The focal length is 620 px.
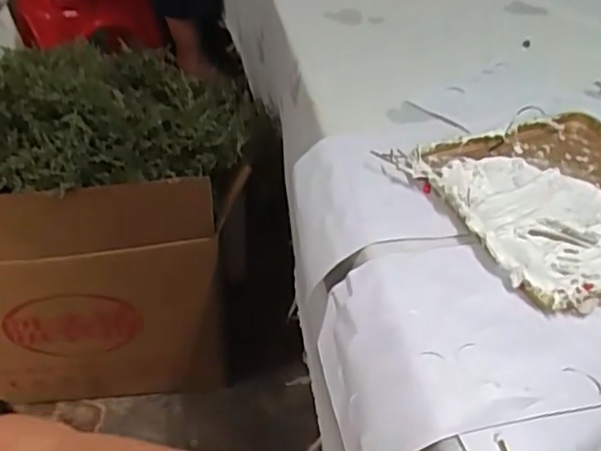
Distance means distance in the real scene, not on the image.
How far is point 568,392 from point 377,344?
0.379ft

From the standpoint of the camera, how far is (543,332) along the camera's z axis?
0.400m

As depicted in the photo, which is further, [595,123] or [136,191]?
[136,191]

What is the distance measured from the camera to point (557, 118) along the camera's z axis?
58.2cm

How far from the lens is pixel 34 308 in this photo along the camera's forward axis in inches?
37.60

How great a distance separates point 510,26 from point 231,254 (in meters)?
0.665

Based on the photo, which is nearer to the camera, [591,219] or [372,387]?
[372,387]

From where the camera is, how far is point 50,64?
902 mm

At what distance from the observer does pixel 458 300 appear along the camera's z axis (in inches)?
16.30

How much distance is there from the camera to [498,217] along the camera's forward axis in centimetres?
48.3

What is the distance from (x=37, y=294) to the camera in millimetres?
943

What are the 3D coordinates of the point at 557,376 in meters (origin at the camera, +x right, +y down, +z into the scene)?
(0.151, 0.089, 0.368)

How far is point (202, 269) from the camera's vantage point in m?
1.007

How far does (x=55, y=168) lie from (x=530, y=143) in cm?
58.5

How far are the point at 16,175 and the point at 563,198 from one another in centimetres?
65.7

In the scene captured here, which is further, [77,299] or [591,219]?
[77,299]

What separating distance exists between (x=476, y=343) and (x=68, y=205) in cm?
62.8

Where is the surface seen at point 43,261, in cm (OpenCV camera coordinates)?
(-37.1, 5.2, 89.9)

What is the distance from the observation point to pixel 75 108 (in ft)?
2.683

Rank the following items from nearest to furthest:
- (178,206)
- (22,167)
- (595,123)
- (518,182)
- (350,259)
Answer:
(350,259)
(518,182)
(595,123)
(22,167)
(178,206)

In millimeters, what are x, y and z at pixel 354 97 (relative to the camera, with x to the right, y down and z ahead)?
(71, -167, 818)

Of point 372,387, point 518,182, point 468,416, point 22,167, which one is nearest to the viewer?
point 468,416

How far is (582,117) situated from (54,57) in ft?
2.335
